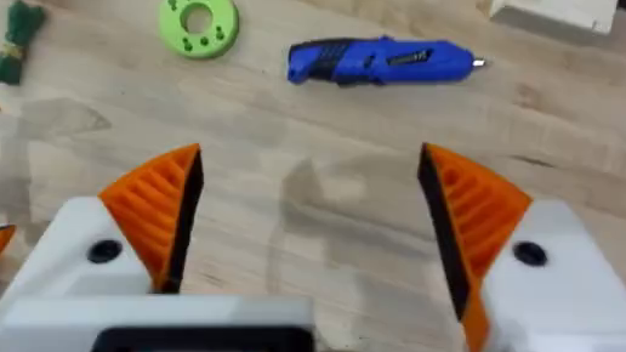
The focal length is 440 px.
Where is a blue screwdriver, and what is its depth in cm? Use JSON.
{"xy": [380, 58], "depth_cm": 47.7}
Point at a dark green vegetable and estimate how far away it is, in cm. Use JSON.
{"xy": [15, 39], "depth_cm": 50.6}
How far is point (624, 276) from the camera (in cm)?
49.4
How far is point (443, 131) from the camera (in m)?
0.511
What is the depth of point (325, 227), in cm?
50.4
